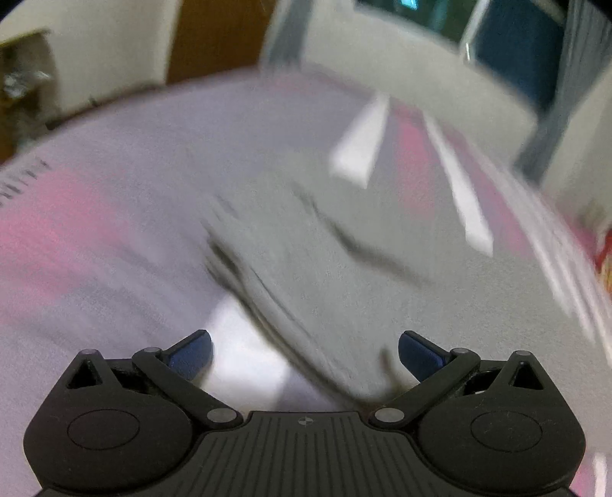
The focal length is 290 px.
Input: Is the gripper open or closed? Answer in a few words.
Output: It is open.
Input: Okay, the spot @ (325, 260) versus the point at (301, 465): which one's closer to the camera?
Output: Looks like the point at (301, 465).
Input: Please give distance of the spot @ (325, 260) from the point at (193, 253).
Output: It's about 9.1 centimetres.
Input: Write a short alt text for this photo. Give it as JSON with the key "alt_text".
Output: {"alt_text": "A black gripper with blue pads in front of a grey cloth lying on a bed with a purple, pink and white cover."}
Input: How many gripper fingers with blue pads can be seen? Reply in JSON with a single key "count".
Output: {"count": 2}
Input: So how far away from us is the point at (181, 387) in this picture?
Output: The point at (181, 387) sits about 7.1 centimetres away.
